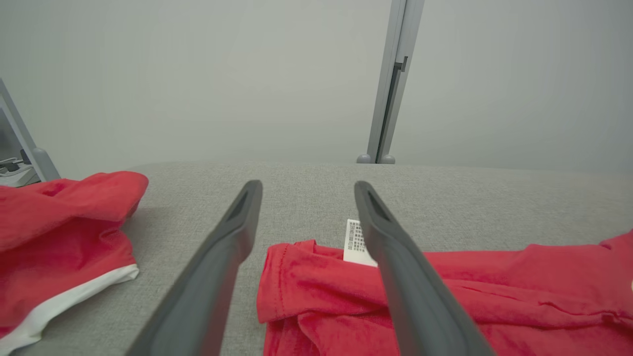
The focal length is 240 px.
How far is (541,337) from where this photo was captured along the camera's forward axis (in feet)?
0.515

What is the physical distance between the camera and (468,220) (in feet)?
0.891

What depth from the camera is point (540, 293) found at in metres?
0.171

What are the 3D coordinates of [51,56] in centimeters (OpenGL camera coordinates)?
(-63.3, 27.5, -53.8)

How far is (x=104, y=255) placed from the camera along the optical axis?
0.653 ft

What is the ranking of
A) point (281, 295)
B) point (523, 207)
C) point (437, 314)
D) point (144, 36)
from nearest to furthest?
point (437, 314) < point (281, 295) < point (523, 207) < point (144, 36)

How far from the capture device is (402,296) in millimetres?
61

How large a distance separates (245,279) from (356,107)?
0.506m

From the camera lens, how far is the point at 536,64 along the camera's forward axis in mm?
551

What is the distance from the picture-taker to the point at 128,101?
0.600 metres

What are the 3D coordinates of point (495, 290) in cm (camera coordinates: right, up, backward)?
(13.2, -8.8, -17.4)

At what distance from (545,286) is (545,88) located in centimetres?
63.2

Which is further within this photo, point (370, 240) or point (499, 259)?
point (499, 259)

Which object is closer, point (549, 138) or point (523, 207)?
point (523, 207)

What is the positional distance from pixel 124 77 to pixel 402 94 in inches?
26.73

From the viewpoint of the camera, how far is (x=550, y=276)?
18.5cm

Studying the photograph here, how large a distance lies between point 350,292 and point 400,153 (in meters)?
0.587

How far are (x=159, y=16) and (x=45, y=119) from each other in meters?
0.467

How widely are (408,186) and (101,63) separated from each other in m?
0.727

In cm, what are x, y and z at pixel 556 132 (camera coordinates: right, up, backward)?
(66.0, 10.5, -64.0)

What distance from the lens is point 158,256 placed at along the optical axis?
224 millimetres

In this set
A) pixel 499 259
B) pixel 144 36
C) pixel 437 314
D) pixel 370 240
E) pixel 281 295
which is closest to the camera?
pixel 437 314

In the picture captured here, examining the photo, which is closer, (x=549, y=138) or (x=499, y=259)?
(x=499, y=259)
